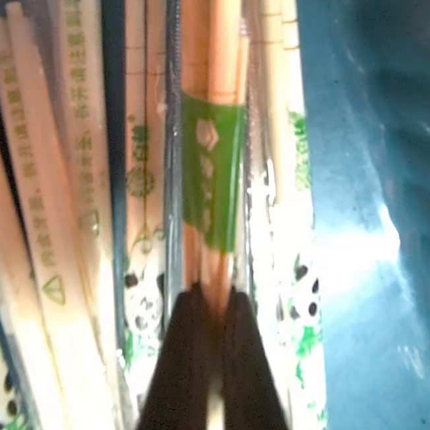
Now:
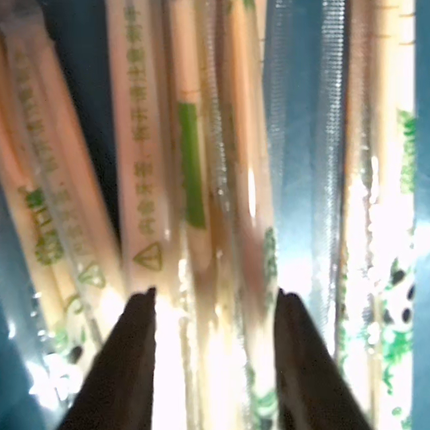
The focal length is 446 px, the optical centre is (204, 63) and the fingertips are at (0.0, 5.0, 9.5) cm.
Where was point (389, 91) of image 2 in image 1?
[278, 94]
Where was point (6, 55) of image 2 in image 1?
out of view
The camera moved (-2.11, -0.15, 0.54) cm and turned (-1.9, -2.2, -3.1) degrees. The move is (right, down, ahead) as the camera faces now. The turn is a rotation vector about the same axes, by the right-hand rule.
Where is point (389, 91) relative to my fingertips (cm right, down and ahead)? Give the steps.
Match in image 1: (278, 94)
Lens distortion: small
Without the rotation = (278, 94) rotated by (1.9, 2.2, 3.1) degrees = (294, 84)
Shift in x = 294 - 389 = -95 px
Pixels from centre = 294 - 204 = 90 px
Depth = (focal length × move right - pixels from centre × move ahead) / shift = (446 × (-2.11) - 90 × 0.54) / (-95) = (-941.06 - 48.6) / (-95) = -989.66 / (-95) = 10.4 cm
Right of the camera = (x - centre x) × depth / focal length = (389 - 204) × 10.4 / 446 = 4.3 cm
Down from the camera = (y - centre y) × depth / focal length = (91 - 63) × 10.4 / 446 = 0.7 cm
From the fingertips = (right, down, depth) - fingertips = (4.3, 0.7, 10.4) - (0.0, 5.0, 9.5) = (4.3, -4.3, 0.9) cm
Between the fingers? no
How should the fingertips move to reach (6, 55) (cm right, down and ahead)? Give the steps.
Match in image 1: out of view, so can't triangulate
Estimated depth ≈ 9.9 cm
Right of the camera = (x - centre x) × depth / focal length = (6 - 204) × 9.9 / 446 = -4.4 cm
Down from the camera = (y - centre y) × depth / focal length = (55 - 63) × 9.9 / 446 = -0.2 cm
From the fingertips = (right, down, depth) - fingertips = (-4.4, -0.2, 9.9) - (0.0, 5.0, 9.5) = (-4.4, -5.2, 0.4) cm
Between the fingers? no
